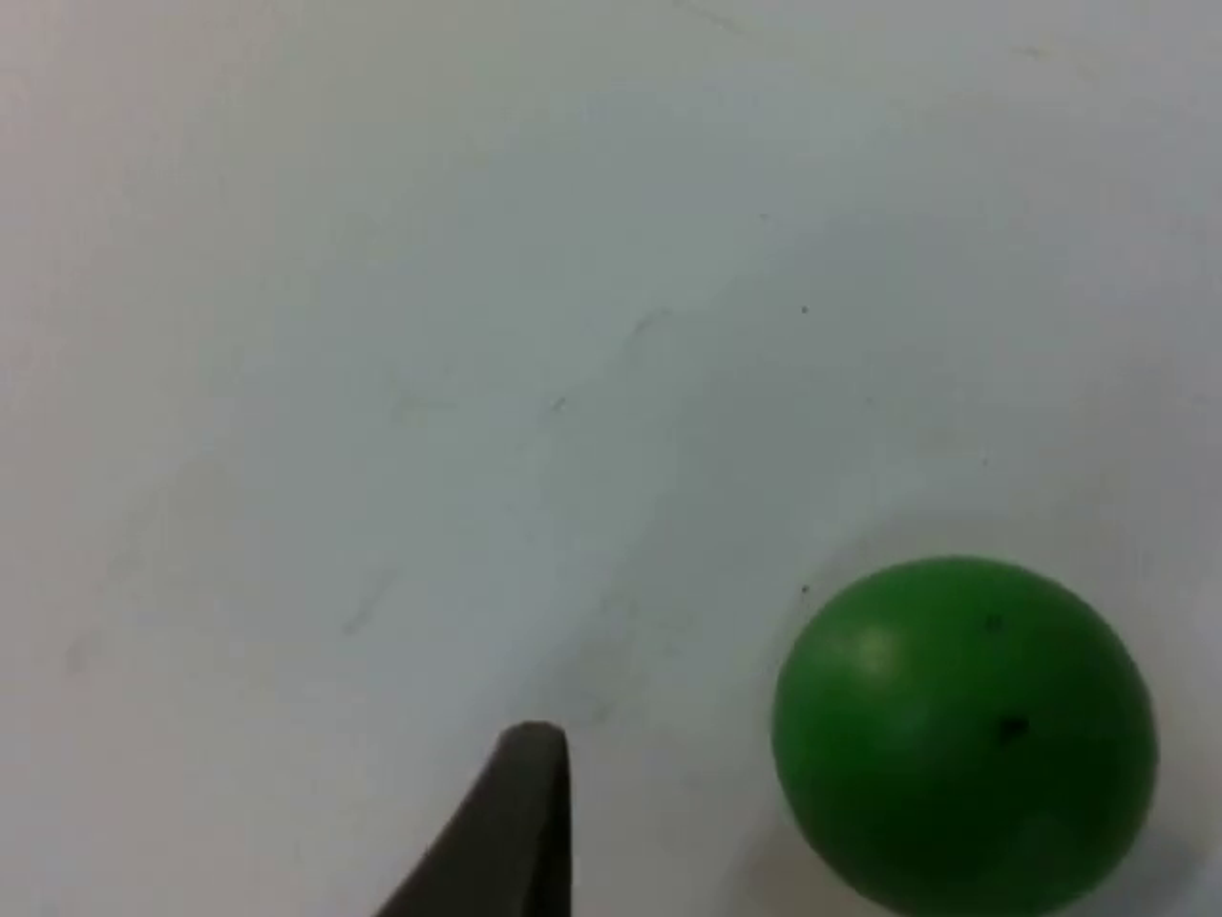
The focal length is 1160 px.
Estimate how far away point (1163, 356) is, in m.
0.19
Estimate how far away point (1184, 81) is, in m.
0.21
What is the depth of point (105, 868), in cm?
15.1
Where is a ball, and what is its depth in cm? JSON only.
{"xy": [967, 736], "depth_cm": 13.0}
